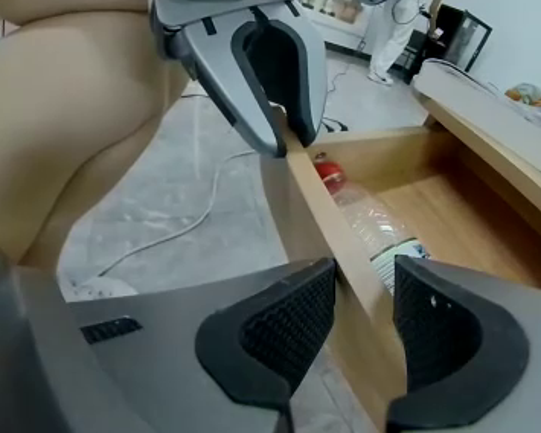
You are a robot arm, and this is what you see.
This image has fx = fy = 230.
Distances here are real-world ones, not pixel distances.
Q1. distance from point (x=186, y=12) to point (x=169, y=52)?
A1. about 0.039 meters

Q2. Is point (x=159, y=244) further away from the camera than point (x=223, y=177)? Reply YES or NO.
A2. NO

Q3. Estimate how far from the lens point (x=186, y=12) is.
A3. about 0.116 meters

Q4. Is point (x=485, y=44) more distant from the camera than 0.74 meters? Reply YES or NO.
A4. YES

